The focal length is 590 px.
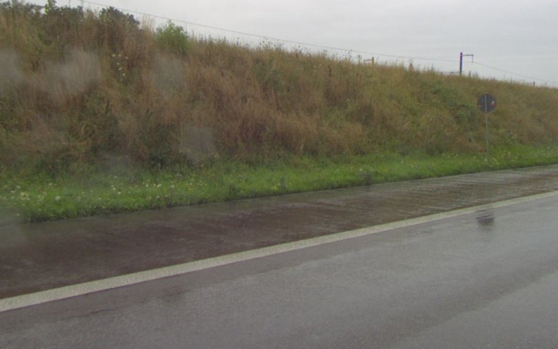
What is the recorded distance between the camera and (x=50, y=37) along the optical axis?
665 inches

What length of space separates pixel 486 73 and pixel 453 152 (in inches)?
711

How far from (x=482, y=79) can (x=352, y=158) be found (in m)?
21.9

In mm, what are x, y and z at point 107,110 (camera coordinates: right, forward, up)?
(-3985, 13194, 1404)

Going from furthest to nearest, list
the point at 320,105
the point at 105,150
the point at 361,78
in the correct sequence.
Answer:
the point at 361,78, the point at 320,105, the point at 105,150

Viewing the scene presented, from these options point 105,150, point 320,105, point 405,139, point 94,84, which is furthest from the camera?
point 405,139

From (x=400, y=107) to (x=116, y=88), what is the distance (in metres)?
14.6

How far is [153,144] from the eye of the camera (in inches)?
583

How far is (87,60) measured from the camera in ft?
50.5

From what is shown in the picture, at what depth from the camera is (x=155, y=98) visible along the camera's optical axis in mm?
15636

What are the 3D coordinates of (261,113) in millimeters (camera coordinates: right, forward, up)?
(-559, 17603, 1750)

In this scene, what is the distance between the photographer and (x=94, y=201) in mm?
9436

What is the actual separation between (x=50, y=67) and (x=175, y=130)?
135 inches

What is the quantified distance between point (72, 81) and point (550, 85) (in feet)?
137

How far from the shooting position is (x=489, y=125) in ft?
103

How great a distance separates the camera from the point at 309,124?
62.1 feet

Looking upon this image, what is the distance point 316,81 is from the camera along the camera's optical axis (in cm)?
2333

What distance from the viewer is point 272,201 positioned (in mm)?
12217

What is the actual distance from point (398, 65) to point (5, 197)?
1019 inches

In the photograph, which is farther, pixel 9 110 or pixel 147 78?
pixel 147 78

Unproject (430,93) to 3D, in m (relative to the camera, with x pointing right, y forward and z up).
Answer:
(7.46, 30.46, 3.97)

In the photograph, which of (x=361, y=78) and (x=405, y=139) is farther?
(x=361, y=78)

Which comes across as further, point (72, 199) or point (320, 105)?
point (320, 105)
